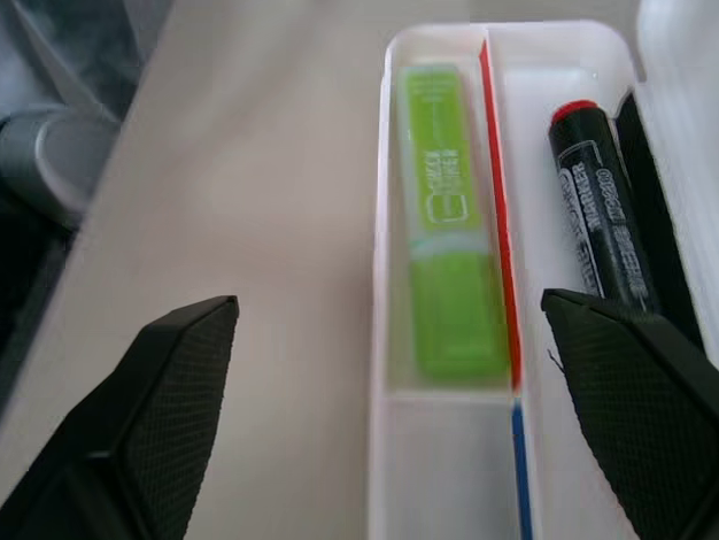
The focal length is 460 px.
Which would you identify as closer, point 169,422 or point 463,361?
point 169,422

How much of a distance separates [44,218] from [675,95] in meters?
0.406

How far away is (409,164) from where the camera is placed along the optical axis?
165 millimetres

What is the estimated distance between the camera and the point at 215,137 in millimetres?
202

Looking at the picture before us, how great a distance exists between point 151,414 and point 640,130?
0.173 metres

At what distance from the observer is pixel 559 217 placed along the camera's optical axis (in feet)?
0.535

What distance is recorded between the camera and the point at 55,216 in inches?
13.45

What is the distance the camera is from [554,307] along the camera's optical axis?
0.325 ft

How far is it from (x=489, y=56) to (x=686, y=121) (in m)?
0.073

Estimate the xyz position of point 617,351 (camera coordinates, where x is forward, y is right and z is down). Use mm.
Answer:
(75, 43, 13)

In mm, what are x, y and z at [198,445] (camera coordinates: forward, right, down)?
(76, -27, 30)

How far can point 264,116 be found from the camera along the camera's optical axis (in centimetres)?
20.3

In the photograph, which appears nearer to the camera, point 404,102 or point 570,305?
point 570,305

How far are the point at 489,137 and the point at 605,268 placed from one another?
6.4cm

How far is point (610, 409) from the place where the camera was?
7.8 centimetres

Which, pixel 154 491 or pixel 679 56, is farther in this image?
pixel 679 56

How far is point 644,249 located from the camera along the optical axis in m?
0.145
